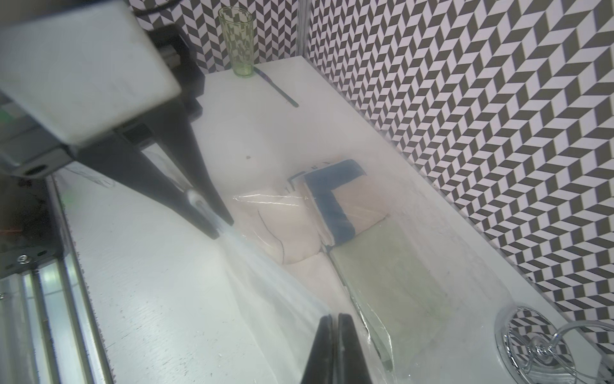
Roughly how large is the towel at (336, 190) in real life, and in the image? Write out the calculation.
Physical span ~ 17.6 cm
Edge pixels: (323, 166), (359, 233)
Span in the image = sqrt((359 - 323)**2 + (233 - 166)**2) = 76 px
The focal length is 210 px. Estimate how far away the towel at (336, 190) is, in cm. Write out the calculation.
Distance from the camera = focal length * physical span / span in the image = 210 * 17.6 / 76 = 48.6 cm
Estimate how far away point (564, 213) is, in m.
0.399
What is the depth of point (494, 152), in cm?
44.7
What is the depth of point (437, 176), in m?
0.562
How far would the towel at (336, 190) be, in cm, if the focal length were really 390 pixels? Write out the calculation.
Distance from the camera = focal length * physical span / span in the image = 390 * 17.6 / 76 = 90.3 cm
